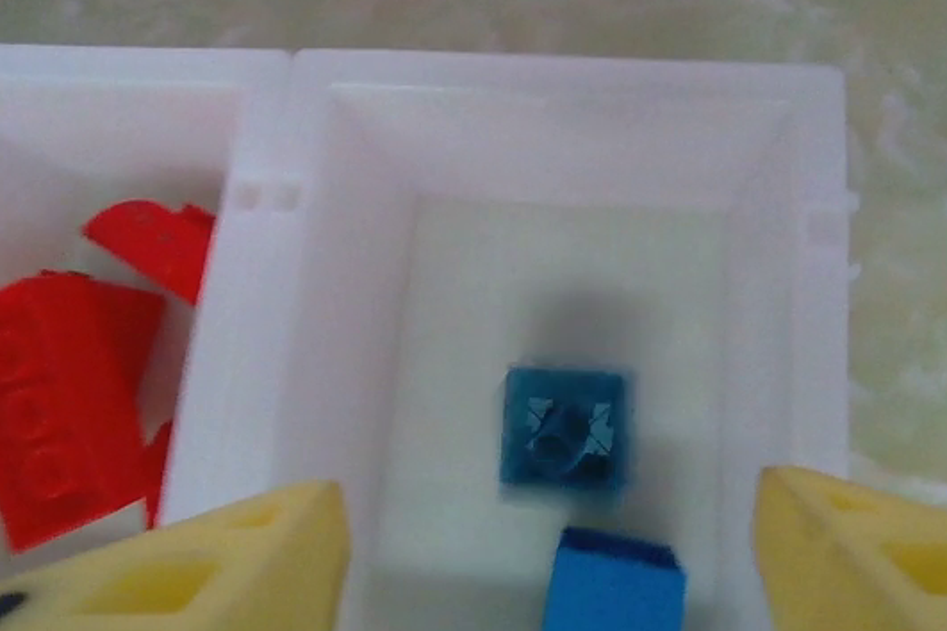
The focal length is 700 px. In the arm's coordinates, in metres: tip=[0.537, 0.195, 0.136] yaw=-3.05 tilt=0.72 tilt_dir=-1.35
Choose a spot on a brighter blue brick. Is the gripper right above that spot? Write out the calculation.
Brighter blue brick: at (614, 594)
Where the gripper would land: (589, 472)
Offset right in the image ~ 0.005 m
Offset up in the image ~ -0.028 m
Image right, in the arm's axes = (cos(yaw), sin(yaw)) = (cos(-3.05), sin(-3.05)) = (-0.996, -0.091)
Image up, in the arm's axes = (-sin(yaw), cos(yaw)) = (0.091, -0.996)
Move = offset right * image right + offset up * image up = 0.005 * (-0.996, -0.091) + (-0.028) * (0.091, -0.996) = (-0.008, 0.027) m
Goal = tip + move = (0.537, 0.195) + (-0.008, 0.027) = (0.529, 0.222) m
Distance to move = sqrt((-0.008)**2 + 0.027**2) = 0.028 m
Lined up (within 0.02 m)? 0.028 >= 0.02, so no
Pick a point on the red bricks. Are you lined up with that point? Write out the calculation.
Red bricks: at (59, 403)
Where the gripper would land: (589, 472)
Offset right in the image ~ -0.133 m
Offset up in the image ~ 0.018 m
Image right, in the arm's axes = (cos(yaw), sin(yaw)) = (cos(-3.05), sin(-3.05)) = (-0.996, -0.091)
Image up, in the arm's axes = (-sin(yaw), cos(yaw)) = (0.091, -0.996)
Move = offset right * image right + offset up * image up = -0.133 * (-0.996, -0.091) + 0.018 * (0.091, -0.996) = (0.134, -0.006) m
Goal = tip + move = (0.537, 0.195) + (0.134, -0.006) = (0.671, 0.189) m
Distance to move = sqrt(0.134**2 + (-0.006)**2) = 0.134 m
Lined up (within 0.02 m)? 0.134 >= 0.02, so no
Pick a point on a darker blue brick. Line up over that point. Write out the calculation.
Darker blue brick: at (564, 426)
Where the gripper would land: (589, 472)
Offset right in the image ~ -0.006 m
Offset up in the image ~ 0.012 m
Image right, in the arm's axes = (cos(yaw), sin(yaw)) = (cos(-3.05), sin(-3.05)) = (-0.996, -0.091)
Image up, in the arm's axes = (-sin(yaw), cos(yaw)) = (0.091, -0.996)
Move = offset right * image right + offset up * image up = -0.006 * (-0.996, -0.091) + 0.012 * (0.091, -0.996) = (0.007, -0.011) m
Goal = tip + move = (0.537, 0.195) + (0.007, -0.011) = (0.544, 0.184) m
Distance to move = sqrt(0.007**2 + (-0.011)**2) = 0.013 m
Lined up before moving (within 0.02 m)? 0.013 < 0.02, so yes
